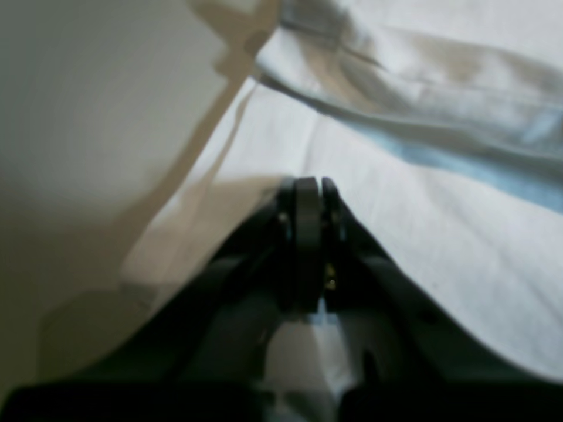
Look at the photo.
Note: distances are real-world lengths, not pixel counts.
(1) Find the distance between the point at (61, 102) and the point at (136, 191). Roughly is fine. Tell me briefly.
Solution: Approximately 62 mm.
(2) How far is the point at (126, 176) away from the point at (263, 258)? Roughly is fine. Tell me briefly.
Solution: Looks like 97 mm.
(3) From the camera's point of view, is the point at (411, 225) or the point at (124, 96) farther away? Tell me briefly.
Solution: The point at (124, 96) sits farther back.
